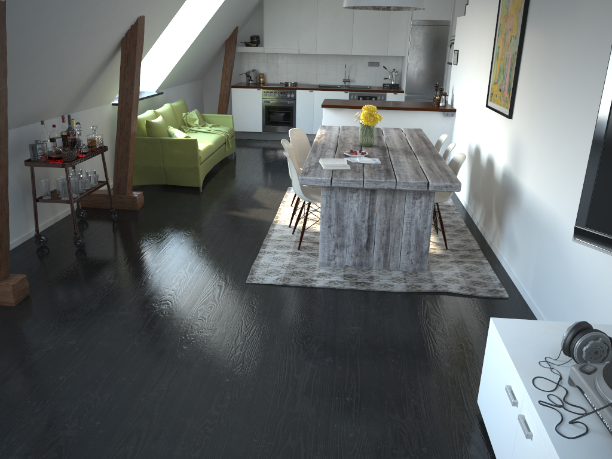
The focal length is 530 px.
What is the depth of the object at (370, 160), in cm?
425.7
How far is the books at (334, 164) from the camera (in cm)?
407.8
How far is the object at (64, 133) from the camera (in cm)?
471.9
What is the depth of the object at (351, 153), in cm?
444.3
